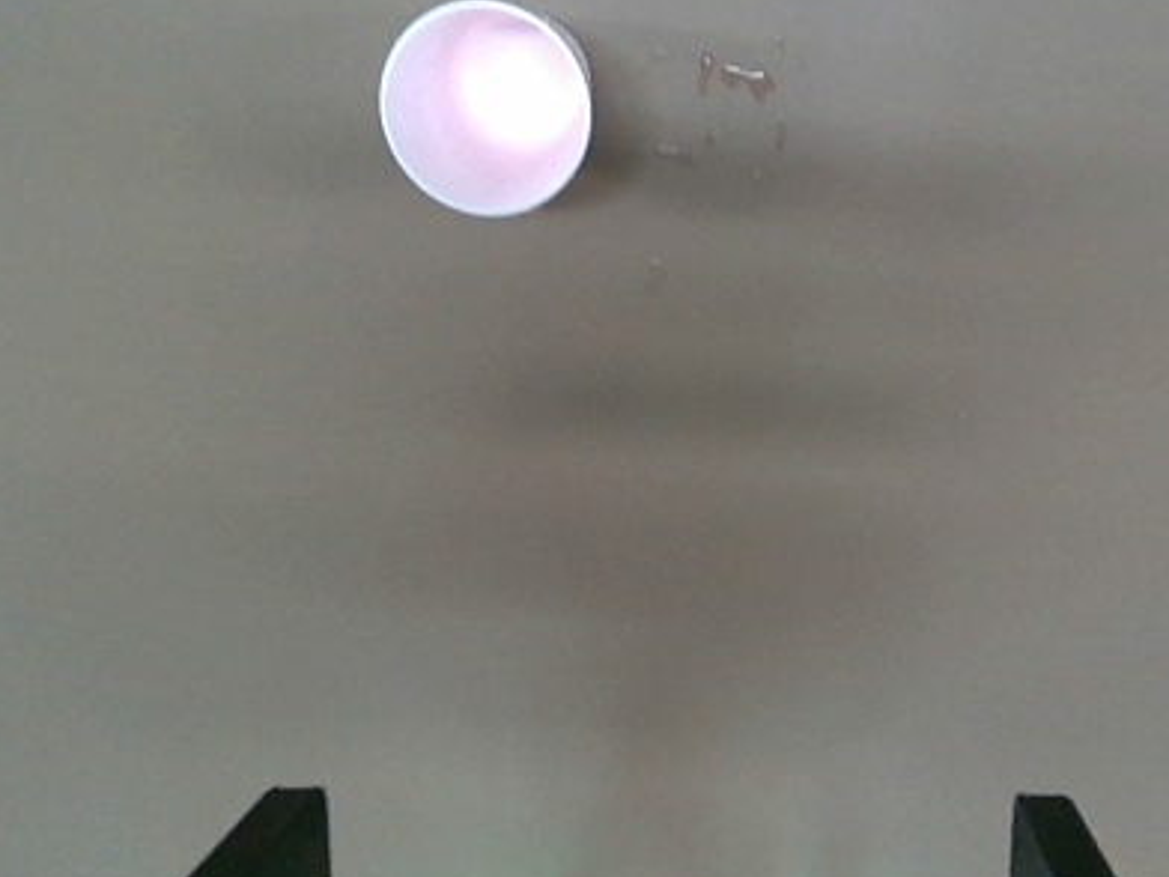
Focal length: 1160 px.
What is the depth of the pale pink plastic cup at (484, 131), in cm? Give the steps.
True span ≈ 8.4 cm
Opposite edges: (484, 1), (484, 216)
Apparent span = 216 - 1 = 215 px
Distance = focal length · true span / apparent span = 1160 · 8.4 / 215 = 45.3 cm
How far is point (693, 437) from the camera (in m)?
0.556
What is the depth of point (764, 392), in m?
0.548
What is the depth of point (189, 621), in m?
0.592
